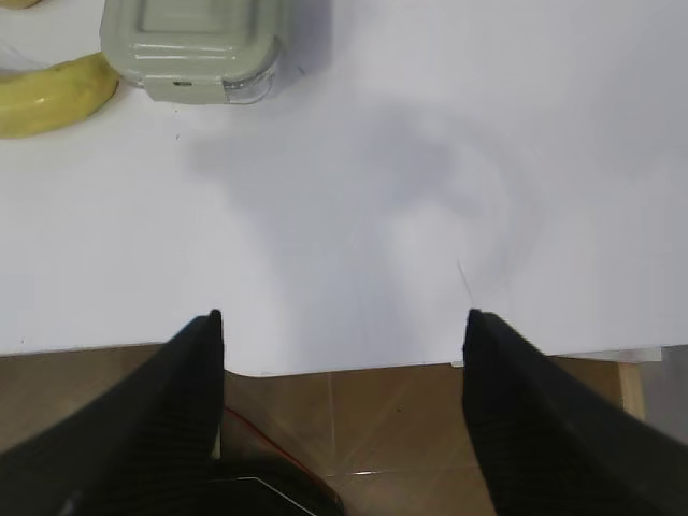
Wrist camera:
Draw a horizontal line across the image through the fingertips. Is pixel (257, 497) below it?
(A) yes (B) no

A

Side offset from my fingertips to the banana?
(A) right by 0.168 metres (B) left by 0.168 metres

B

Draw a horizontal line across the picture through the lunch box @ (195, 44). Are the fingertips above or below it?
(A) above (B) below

B

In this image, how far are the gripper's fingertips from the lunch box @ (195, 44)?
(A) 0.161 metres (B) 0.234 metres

B

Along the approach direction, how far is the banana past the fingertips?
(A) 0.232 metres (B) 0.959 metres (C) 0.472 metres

A

